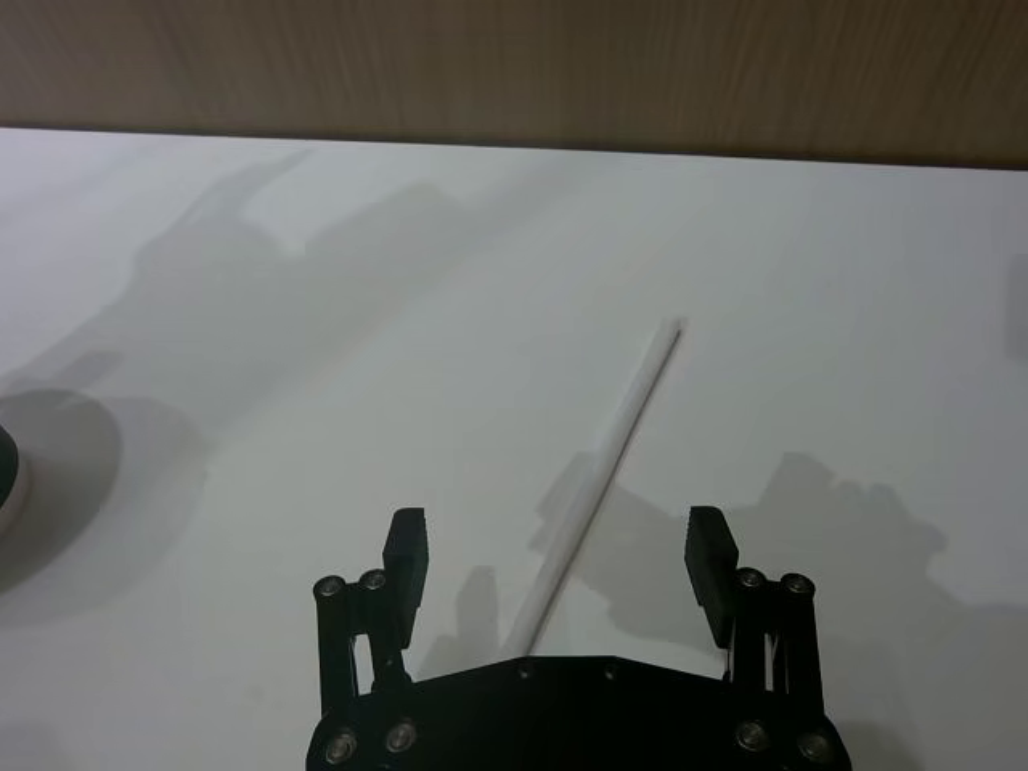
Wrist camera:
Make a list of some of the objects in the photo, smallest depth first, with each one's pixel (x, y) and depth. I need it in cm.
1. white stick: [530, 619], 20.1 cm
2. dark green cup: [13, 473], 23.1 cm

